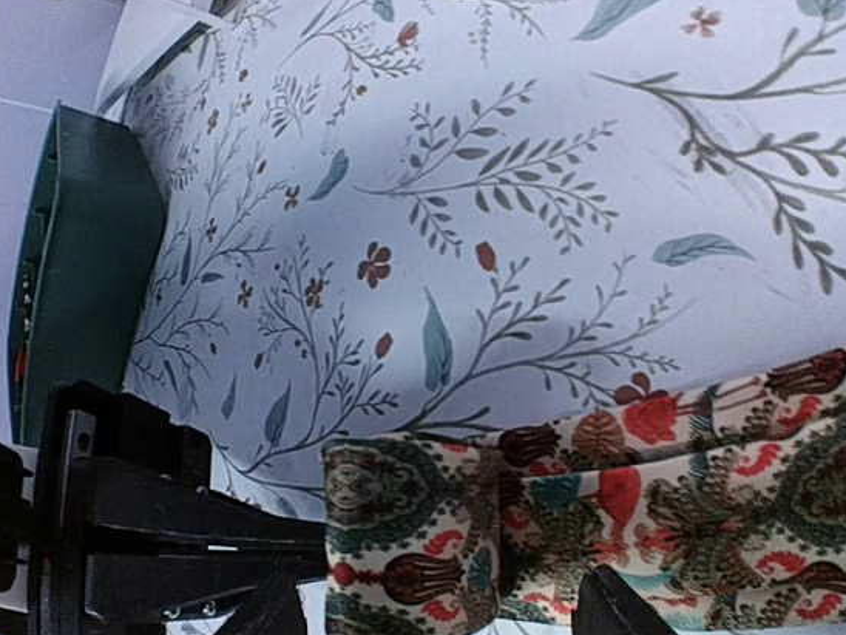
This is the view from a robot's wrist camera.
Question: Tell me whether the fabric @ x=755, y=502 sits left of the fingers.
Answer: no

